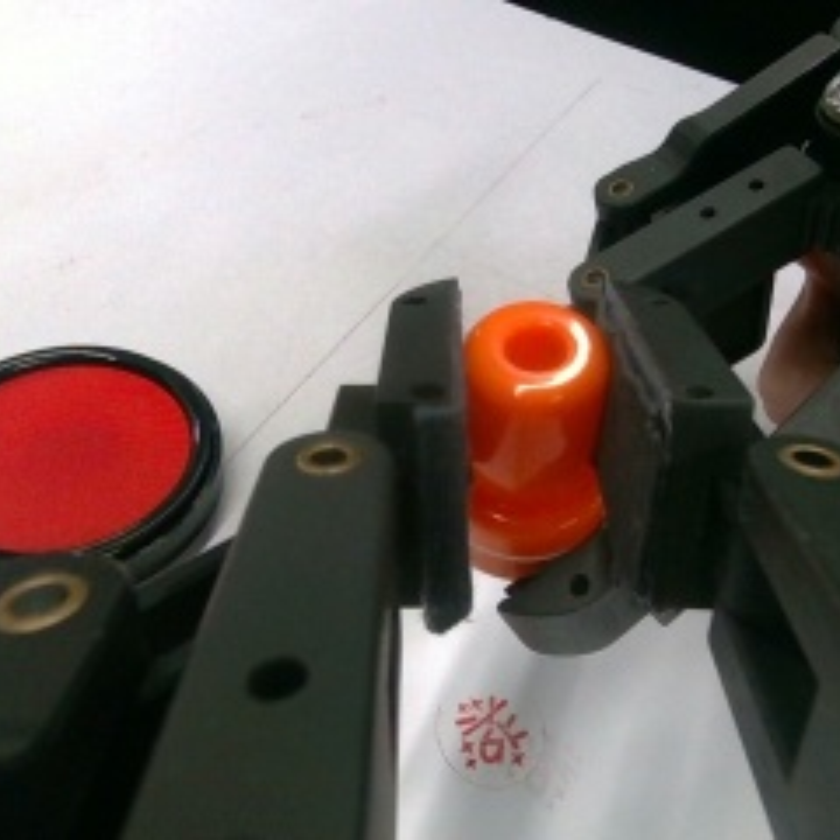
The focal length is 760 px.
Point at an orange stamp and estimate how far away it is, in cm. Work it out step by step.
Pixel: (533, 428)
Edges: (535, 301), (544, 560)
Size in the image = √((544 - 535)² + (560 - 301)²) = 259 px
Actual size ≈ 3.6 cm
Distance from the camera = focal length · actual size / size in the image = 760 · 3.6 / 259 = 10.6 cm
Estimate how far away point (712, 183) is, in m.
0.145
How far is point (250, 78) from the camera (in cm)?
33.1
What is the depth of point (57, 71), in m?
0.305
